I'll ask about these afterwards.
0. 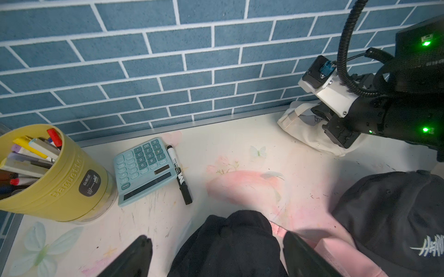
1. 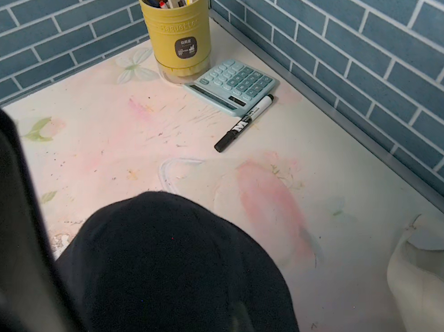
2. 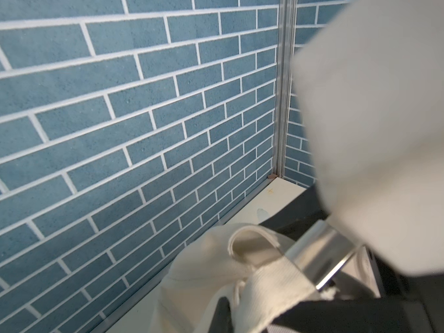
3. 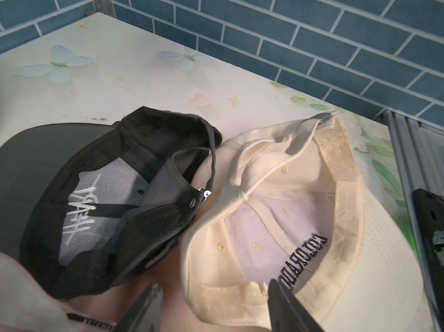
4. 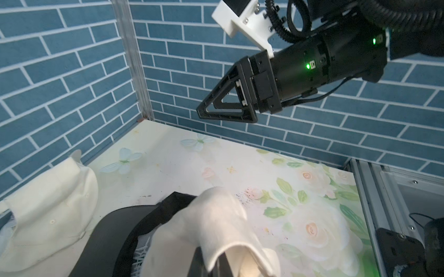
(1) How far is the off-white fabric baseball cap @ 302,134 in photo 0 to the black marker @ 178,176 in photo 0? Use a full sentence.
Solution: In the real scene, the off-white fabric baseball cap @ 302,134 in photo 0 and the black marker @ 178,176 in photo 0 are separated by 12.1in, point to point.
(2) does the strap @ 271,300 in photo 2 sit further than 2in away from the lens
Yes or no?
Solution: yes
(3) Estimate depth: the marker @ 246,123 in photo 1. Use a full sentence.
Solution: The marker @ 246,123 in photo 1 appears at a camera distance of 20.9in.
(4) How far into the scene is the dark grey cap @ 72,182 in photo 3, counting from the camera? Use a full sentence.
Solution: The z-distance from the camera to the dark grey cap @ 72,182 in photo 3 is 7.8in.
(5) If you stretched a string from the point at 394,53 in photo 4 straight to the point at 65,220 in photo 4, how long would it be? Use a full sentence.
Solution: The real-world distance between the point at 394,53 in photo 4 and the point at 65,220 in photo 4 is approximately 20.1in.
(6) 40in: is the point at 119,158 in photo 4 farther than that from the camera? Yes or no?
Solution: no
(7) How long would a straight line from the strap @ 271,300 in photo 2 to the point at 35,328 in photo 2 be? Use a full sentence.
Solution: The real-world distance between the strap @ 271,300 in photo 2 and the point at 35,328 in photo 2 is approximately 19.1in.
